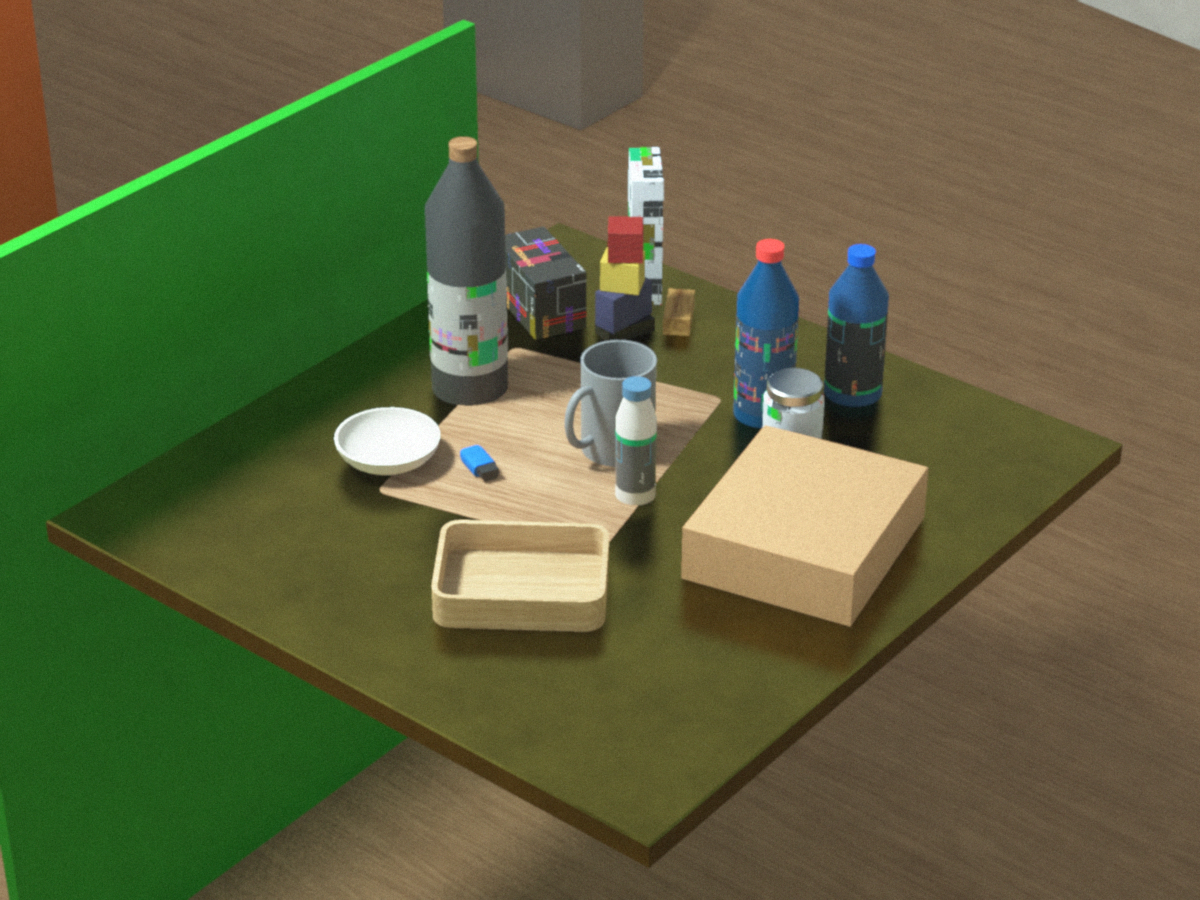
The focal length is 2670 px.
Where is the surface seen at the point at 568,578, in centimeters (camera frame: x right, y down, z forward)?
(-3.3, 13.3, 275.4)

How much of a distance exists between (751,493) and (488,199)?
448 millimetres

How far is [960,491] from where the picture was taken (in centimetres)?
289.4

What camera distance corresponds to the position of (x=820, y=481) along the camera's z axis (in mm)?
2793

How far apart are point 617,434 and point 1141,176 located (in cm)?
268.8

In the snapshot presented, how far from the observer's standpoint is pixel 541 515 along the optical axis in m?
2.853

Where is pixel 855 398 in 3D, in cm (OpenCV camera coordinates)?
(29.0, -5.9, 303.1)

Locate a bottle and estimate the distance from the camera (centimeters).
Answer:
(636, 444), 282.6 centimeters

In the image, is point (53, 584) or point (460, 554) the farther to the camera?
point (53, 584)

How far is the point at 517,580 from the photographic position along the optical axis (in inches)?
108.32

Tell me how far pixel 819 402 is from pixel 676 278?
0.441m

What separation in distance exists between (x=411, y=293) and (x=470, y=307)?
498 millimetres

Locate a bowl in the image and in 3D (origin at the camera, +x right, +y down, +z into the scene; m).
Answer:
(387, 440), at (-0.236, -0.011, 2.967)

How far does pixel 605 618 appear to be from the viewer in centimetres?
270.2

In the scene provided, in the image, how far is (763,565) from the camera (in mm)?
2701

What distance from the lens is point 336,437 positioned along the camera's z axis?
292.4 cm

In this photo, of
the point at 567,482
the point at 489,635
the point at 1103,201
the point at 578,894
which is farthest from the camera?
the point at 1103,201

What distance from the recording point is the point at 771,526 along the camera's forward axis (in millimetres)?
2724

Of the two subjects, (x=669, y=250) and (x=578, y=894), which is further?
(x=669, y=250)
